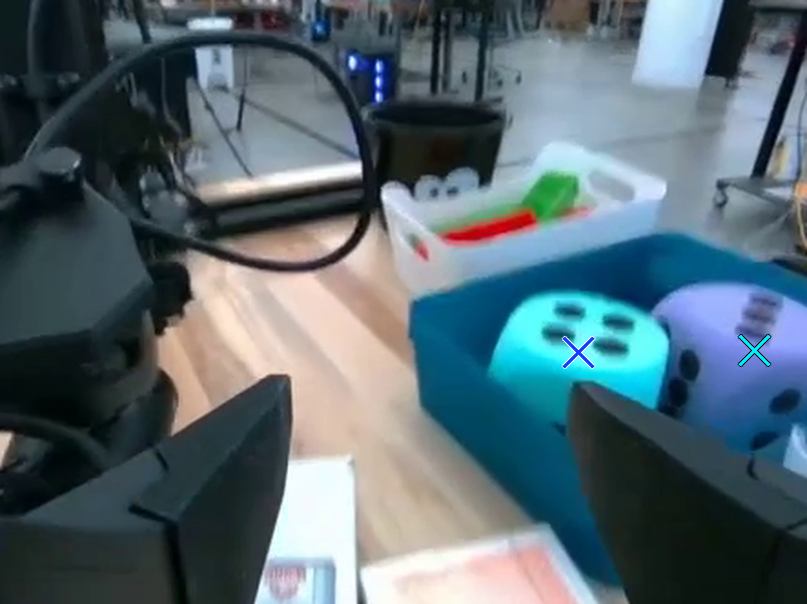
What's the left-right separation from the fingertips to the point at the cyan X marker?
right 0.177 m
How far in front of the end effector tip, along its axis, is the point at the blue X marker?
roughly 0.163 m
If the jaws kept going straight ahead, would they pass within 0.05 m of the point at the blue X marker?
no
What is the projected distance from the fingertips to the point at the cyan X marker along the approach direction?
roughly 0.169 m
